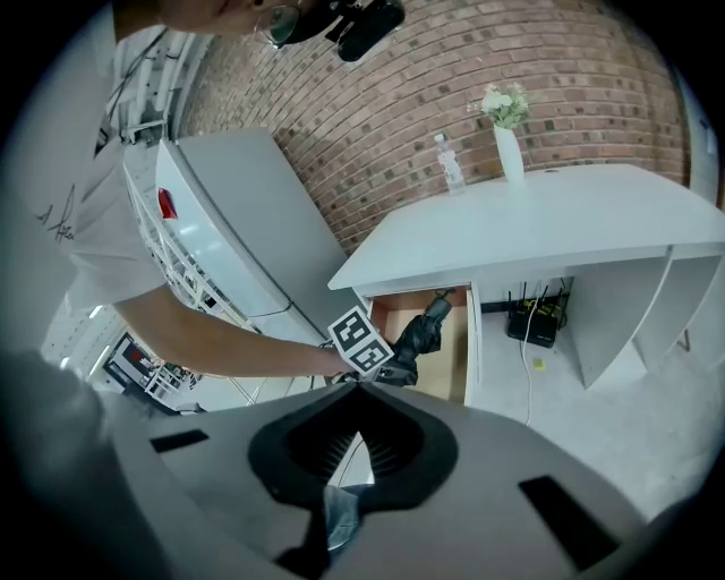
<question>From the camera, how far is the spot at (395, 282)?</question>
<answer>41.6 centimeters</answer>
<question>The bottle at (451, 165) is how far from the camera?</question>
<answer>46.6 centimeters</answer>
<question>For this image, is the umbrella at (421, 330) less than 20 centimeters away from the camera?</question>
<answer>No</answer>
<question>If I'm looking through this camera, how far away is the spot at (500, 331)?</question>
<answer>77.3 centimeters</answer>
